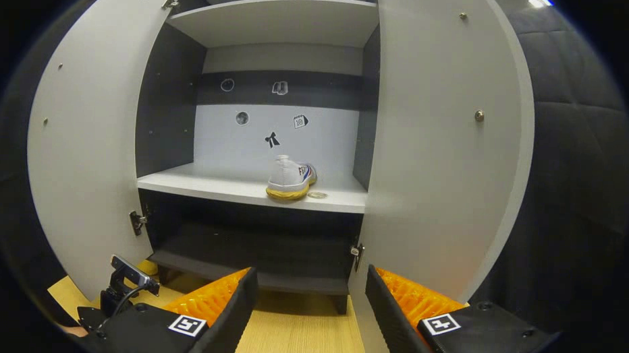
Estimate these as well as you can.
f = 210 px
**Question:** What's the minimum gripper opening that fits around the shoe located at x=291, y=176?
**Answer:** To grasp the shoe located at x=291, y=176, the gripper must open about 6.5 cm.

